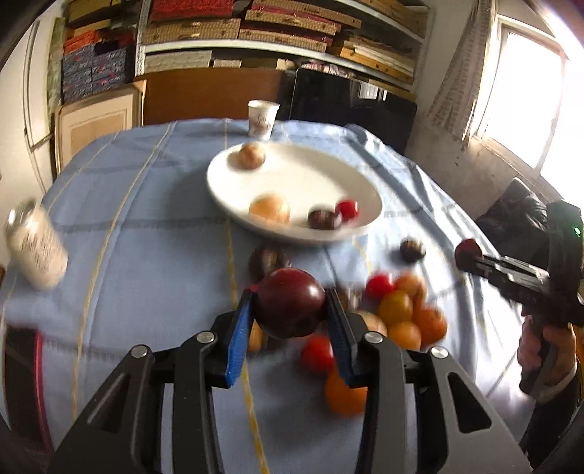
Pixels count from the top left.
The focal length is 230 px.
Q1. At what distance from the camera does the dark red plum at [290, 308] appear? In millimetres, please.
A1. The dark red plum at [290, 308] sits about 104 mm away.

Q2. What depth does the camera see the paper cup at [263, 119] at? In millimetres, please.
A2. 457 mm, roughly.

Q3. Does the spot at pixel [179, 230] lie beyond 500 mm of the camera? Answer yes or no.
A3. No.

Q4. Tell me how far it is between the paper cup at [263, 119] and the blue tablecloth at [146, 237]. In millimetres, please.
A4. Around 374 mm, point to point.

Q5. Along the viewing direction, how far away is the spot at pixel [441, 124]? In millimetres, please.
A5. About 1156 mm.

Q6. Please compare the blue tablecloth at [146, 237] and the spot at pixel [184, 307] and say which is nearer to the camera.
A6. The spot at pixel [184, 307] is closer.

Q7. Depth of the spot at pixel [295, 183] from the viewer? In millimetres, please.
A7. Somewhere near 354 mm.

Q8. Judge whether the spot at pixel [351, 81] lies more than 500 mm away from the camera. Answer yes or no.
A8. Yes.

